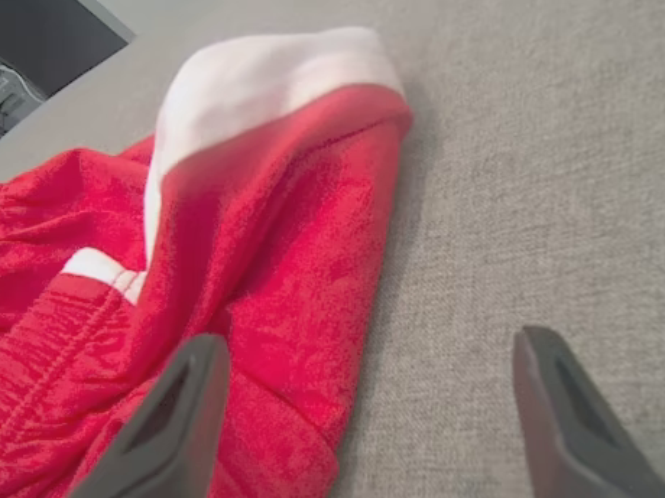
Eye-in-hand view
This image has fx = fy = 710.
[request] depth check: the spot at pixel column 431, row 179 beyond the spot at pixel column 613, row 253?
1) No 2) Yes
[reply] 2
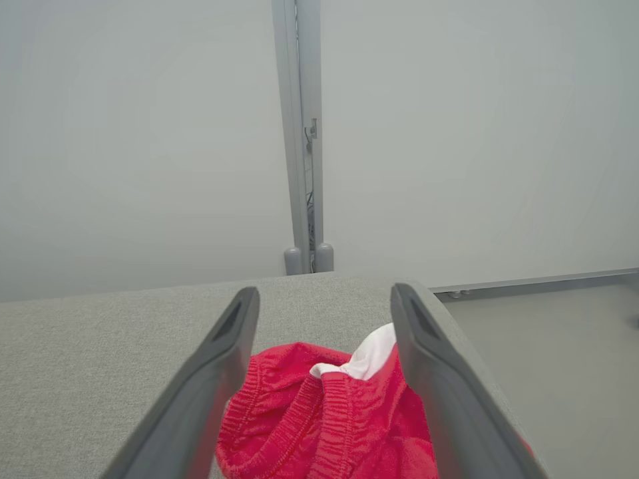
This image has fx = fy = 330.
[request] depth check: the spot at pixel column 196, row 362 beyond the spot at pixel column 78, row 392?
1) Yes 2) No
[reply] 2
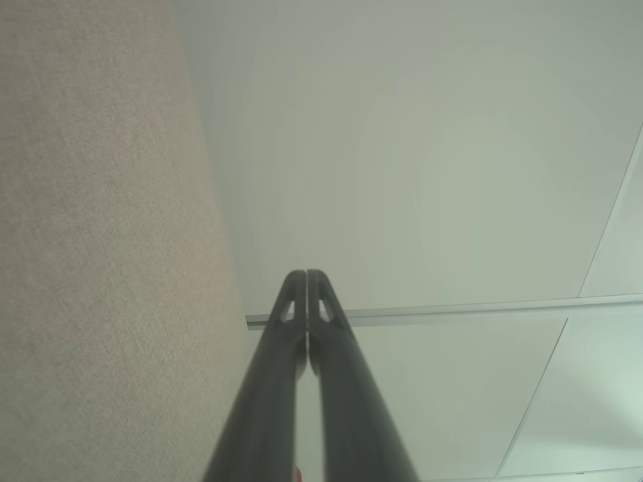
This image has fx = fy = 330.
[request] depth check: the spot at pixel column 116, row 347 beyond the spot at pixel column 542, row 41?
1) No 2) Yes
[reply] 1
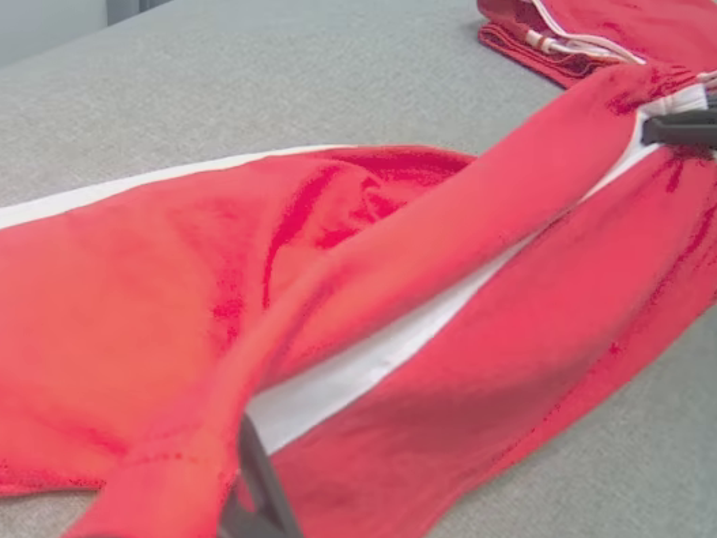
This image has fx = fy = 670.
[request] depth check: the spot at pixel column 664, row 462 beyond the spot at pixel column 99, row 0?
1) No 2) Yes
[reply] 1
